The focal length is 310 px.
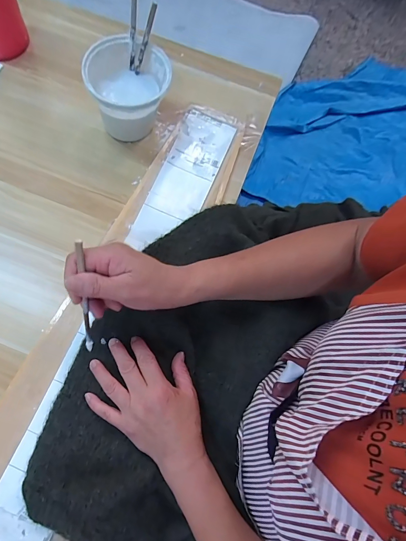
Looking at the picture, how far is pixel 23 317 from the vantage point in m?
0.362

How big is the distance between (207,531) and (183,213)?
0.393 metres

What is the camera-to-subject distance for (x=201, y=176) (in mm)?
497

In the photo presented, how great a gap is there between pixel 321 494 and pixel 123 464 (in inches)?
8.34

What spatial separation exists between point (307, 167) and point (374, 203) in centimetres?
29.4

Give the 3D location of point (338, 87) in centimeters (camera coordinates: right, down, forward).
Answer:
(52.4, -71.5, 164.2)

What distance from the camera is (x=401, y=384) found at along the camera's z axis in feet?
0.674

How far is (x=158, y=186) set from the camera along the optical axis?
0.474 meters

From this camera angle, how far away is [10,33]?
0.508 meters

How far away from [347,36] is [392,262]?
191.5 cm

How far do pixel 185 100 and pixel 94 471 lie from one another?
0.539 meters

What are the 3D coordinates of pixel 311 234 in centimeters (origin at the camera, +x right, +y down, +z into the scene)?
(11.4, -3.1, 39.7)

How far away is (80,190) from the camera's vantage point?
1.496ft

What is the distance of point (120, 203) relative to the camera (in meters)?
0.460

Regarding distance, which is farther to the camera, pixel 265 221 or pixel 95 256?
pixel 265 221

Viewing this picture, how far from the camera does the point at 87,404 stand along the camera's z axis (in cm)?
32.1

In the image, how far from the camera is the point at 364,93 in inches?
65.17

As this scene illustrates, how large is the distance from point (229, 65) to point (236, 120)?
10.1 centimetres

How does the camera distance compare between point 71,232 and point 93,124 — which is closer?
point 71,232

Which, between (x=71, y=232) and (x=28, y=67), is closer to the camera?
(x=71, y=232)

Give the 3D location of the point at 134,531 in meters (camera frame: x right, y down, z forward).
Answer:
(-0.071, 0.274, 0.266)

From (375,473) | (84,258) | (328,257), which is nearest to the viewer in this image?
(375,473)

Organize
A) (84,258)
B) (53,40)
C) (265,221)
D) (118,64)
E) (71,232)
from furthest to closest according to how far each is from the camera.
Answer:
(265,221) → (53,40) → (118,64) → (71,232) → (84,258)
